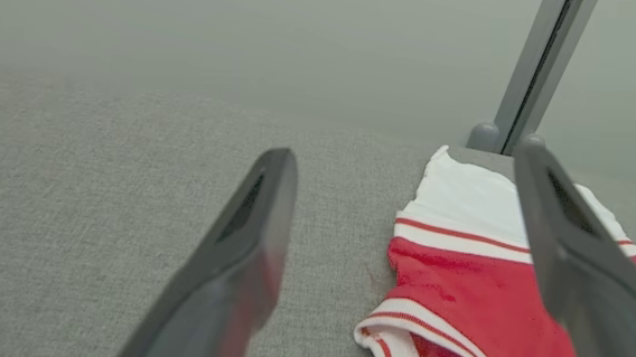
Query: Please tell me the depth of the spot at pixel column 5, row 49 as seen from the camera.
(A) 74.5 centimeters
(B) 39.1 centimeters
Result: A
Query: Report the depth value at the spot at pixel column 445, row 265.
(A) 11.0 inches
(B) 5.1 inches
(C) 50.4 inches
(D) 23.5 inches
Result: A
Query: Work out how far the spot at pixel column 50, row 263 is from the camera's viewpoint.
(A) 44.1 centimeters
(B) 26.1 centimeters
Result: B
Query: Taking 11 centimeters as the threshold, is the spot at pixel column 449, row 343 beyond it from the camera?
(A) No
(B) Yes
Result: B
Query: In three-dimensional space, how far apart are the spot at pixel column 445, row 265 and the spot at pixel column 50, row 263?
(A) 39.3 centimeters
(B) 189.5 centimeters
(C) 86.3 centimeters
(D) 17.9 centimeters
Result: D
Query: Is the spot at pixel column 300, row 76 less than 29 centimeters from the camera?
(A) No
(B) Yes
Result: A
